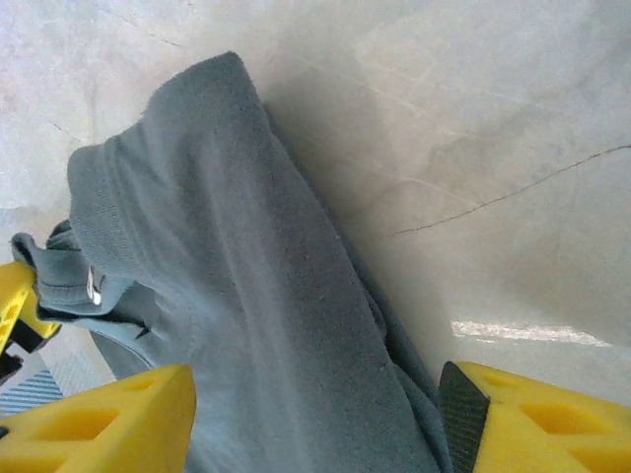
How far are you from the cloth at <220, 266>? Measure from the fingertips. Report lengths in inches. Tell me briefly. The Euclidean distance from the gripper fingertips to the cloth at <220, 266> is 2 in.
